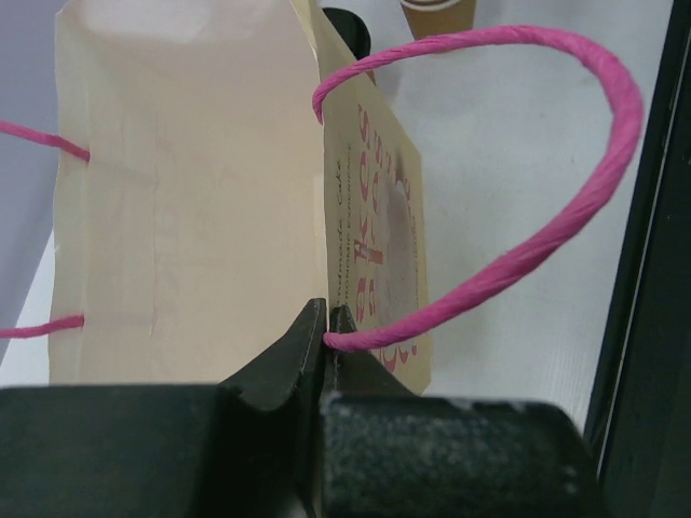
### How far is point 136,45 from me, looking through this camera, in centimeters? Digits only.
22.7

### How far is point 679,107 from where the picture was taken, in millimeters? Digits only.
393

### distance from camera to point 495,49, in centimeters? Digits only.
46.0

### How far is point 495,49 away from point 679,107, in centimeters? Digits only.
18.6

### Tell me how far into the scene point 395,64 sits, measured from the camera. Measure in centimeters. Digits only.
49.3

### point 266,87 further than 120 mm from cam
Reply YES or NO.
YES

